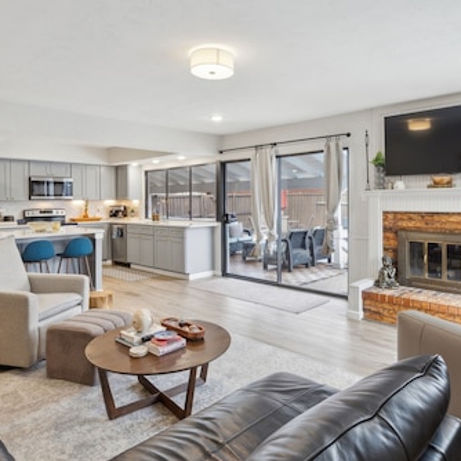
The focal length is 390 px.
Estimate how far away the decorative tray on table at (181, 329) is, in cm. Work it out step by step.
Opposite edges: (160, 322), (204, 333)
Actual size ≈ 30.3 cm
Apparent size = sqrt((204 - 160)^2 + (333 - 322)^2) = 45 px
Depth = focal length * actual size / apparent size = 390 * 30.3 / 45 = 262.6 cm
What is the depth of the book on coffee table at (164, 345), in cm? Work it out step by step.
Opposite edges: (148, 352), (185, 338)
Actual size ≈ 23.3 cm
Apparent size = sqrt((185 - 148)^2 + (352 - 338)^2) = 40 px
Depth = focal length * actual size / apparent size = 390 * 23.3 / 40 = 227.2 cm
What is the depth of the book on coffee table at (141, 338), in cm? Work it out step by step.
Opposite edges: (115, 339), (166, 329)
Actual size ≈ 32.6 cm
Apparent size = sqrt((166 - 115)^2 + (339 - 329)^2) = 52 px
Depth = focal length * actual size / apparent size = 390 * 32.6 / 52 = 244.5 cm
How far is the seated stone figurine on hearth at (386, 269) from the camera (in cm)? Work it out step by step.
Opposite edges: (385, 253), (385, 289)
Actual size ≈ 39.2 cm
Apparent size = 289 - 253 = 36 px
Depth = focal length * actual size / apparent size = 390 * 39.2 / 36 = 424.7 cm
